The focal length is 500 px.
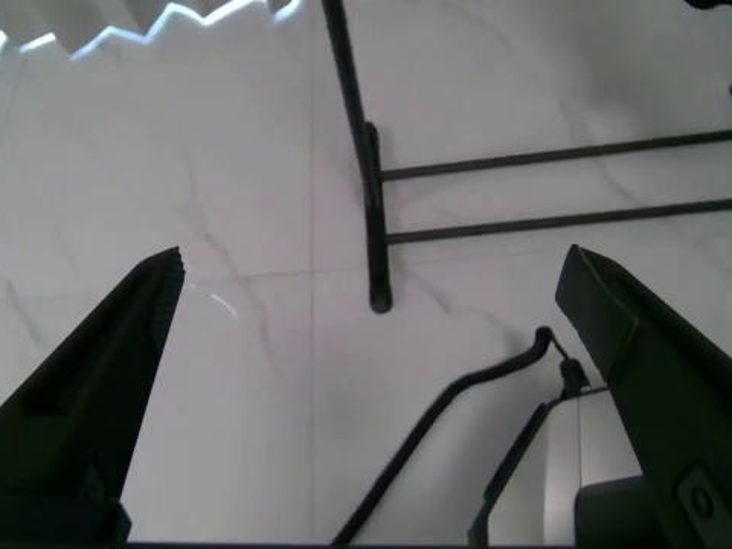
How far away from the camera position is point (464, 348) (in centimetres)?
84.6

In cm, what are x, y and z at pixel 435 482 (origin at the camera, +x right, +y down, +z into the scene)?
(10.4, 32.0, 76.7)

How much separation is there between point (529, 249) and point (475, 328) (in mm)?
180

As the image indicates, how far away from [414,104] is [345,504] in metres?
0.787

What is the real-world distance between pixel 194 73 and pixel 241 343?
68.0 cm

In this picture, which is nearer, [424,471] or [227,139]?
[424,471]

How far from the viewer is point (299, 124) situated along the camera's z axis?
3.478ft

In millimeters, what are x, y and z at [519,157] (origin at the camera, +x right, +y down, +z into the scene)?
(292, -225, 981)

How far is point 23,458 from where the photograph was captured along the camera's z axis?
4.87 inches

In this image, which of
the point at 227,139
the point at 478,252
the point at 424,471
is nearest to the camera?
the point at 424,471

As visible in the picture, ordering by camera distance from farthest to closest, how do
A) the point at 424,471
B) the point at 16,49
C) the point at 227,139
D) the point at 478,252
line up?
the point at 16,49
the point at 227,139
the point at 478,252
the point at 424,471

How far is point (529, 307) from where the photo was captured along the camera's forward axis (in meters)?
0.864

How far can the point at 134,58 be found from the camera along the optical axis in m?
1.175

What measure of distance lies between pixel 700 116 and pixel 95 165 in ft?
4.074

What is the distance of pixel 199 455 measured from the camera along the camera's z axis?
793mm

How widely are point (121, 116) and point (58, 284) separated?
42.5cm

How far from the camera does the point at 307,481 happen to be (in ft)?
2.534

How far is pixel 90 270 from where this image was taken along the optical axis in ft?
3.119

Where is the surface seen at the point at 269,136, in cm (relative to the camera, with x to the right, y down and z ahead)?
(-21.1, -29.6, 105.4)

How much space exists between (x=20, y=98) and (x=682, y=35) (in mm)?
1514

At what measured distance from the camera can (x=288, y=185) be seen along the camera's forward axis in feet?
3.281

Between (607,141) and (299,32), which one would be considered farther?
(299,32)

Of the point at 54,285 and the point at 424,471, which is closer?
the point at 424,471
